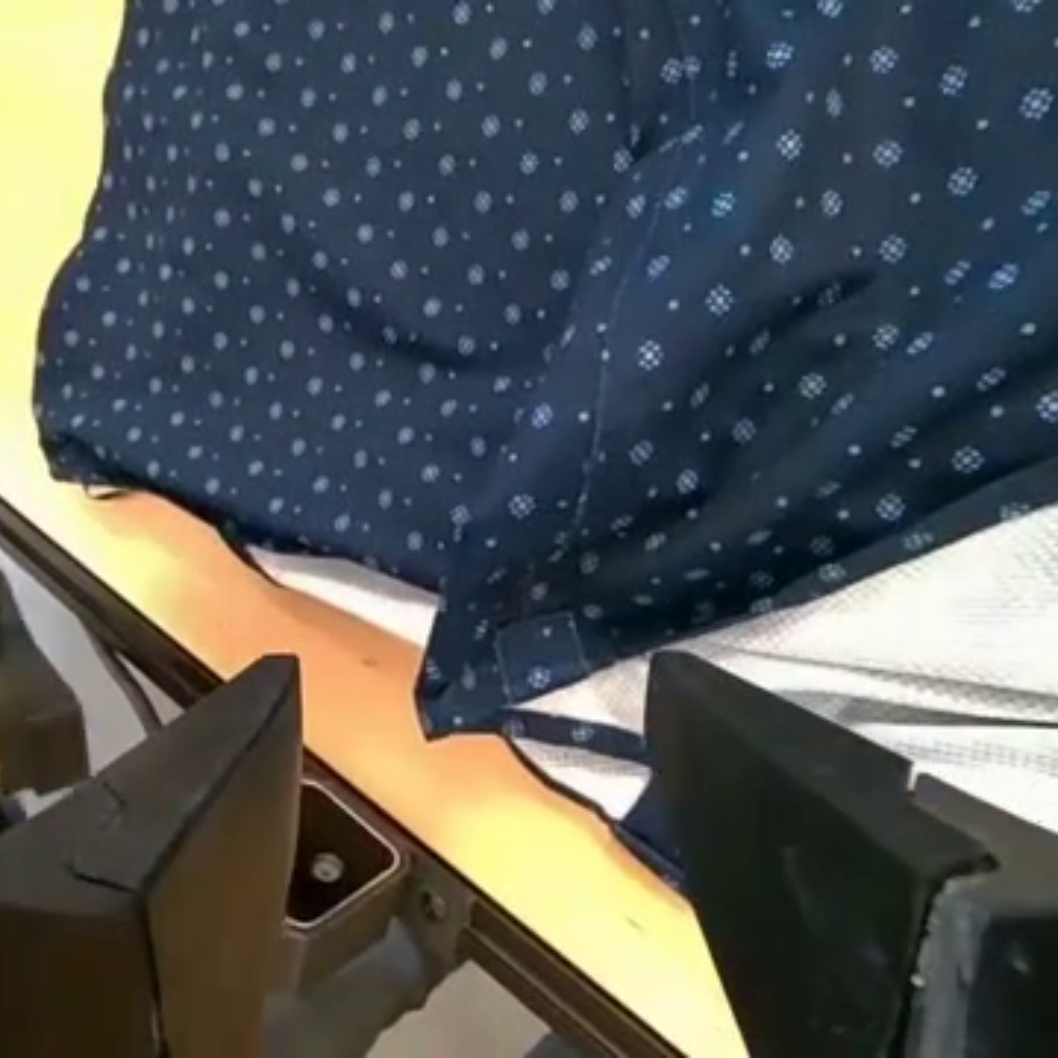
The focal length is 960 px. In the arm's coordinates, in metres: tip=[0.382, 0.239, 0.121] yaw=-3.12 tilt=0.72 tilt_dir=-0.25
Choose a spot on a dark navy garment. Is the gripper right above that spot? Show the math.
Dark navy garment: pixel (609, 310)
Where the gripper would land: (810, 546)
Gap right in the picture ≈ -0.048 m
Gap up in the picture ≈ 0.049 m
Picture right, in the arm's axes = (cos(yaw), sin(yaw)) = (cos(-3.12), sin(-3.12)) = (-1.000, -0.022)
Picture up, in the arm's axes = (-sin(yaw), cos(yaw)) = (0.022, -1.000)
Move = gap right × picture right + gap up × picture up = -0.048 × (-1.000, -0.022) + 0.049 × (0.022, -1.000) = (0.049, -0.048) m
Target = tip + move = (0.382, 0.239) + (0.049, -0.048) = (0.431, 0.191) m
Distance to move = √(0.049² + (-0.048)²) = 0.069 m
Lined up (within 0.02 m)? 0.069 ≥ 0.02, so no
